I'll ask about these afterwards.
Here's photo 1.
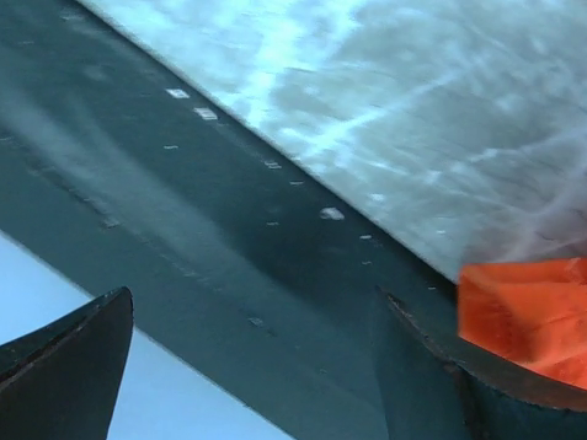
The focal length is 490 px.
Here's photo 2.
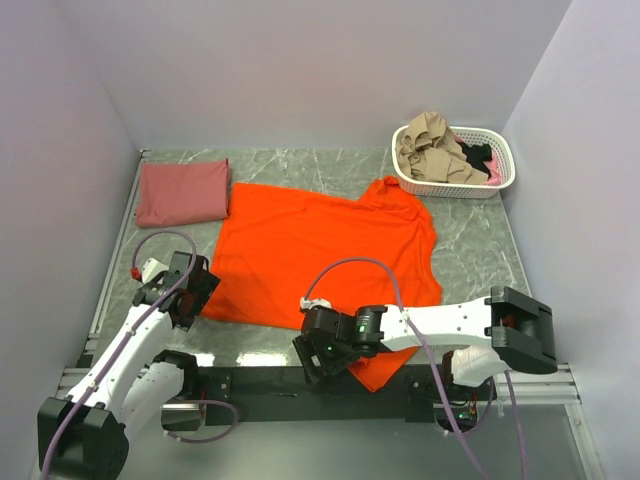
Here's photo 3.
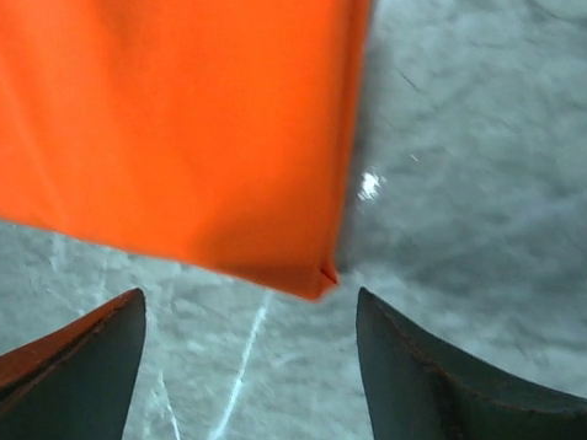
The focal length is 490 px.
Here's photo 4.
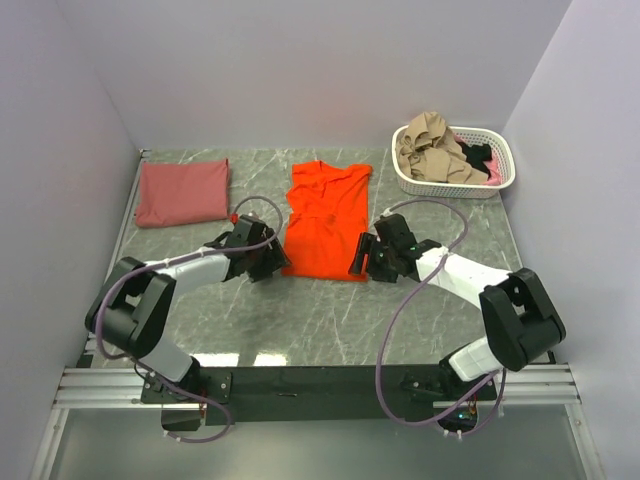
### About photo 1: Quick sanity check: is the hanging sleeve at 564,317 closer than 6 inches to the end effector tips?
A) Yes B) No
A

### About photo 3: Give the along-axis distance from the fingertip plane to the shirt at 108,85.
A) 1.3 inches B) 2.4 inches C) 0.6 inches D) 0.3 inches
B

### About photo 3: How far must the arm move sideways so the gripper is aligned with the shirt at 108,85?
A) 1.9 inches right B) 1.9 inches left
B

